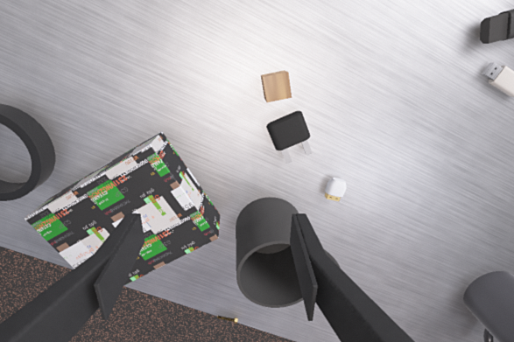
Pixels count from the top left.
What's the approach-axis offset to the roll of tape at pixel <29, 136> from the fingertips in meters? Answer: Still 0.156 meters.
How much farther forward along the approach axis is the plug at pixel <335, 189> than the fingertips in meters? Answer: 0.174 meters along the approach axis.
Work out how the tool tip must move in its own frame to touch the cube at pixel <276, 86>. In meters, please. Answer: Approximately 0.040 meters to the right, 0.033 meters up and 0.164 meters forward.
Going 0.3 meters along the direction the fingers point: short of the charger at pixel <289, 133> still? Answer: No.
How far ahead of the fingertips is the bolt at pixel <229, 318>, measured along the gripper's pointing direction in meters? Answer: 0.173 meters ahead.
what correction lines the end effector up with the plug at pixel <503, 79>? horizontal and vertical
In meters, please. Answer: Slide 0.259 meters to the right and 0.036 meters up.
